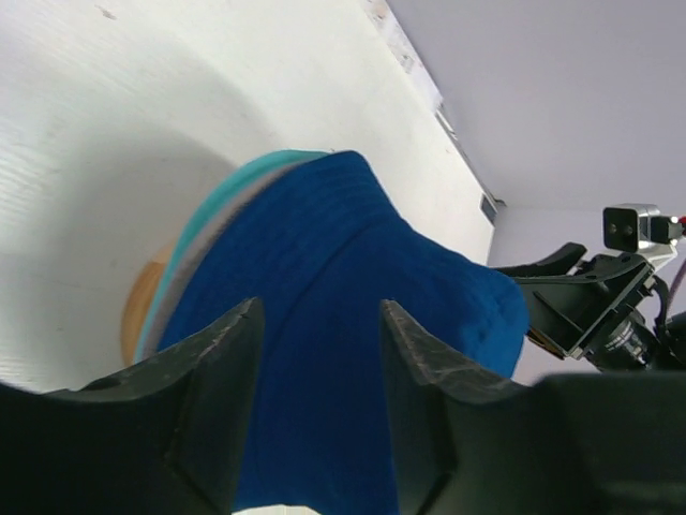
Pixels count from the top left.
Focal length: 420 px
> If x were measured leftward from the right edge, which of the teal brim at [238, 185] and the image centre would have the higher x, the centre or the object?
the object
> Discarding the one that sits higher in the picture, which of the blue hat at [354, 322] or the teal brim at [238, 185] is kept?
the blue hat
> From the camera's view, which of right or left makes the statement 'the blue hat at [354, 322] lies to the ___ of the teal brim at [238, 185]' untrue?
left
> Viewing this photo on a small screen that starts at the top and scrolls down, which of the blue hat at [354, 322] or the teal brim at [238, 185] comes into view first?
the teal brim
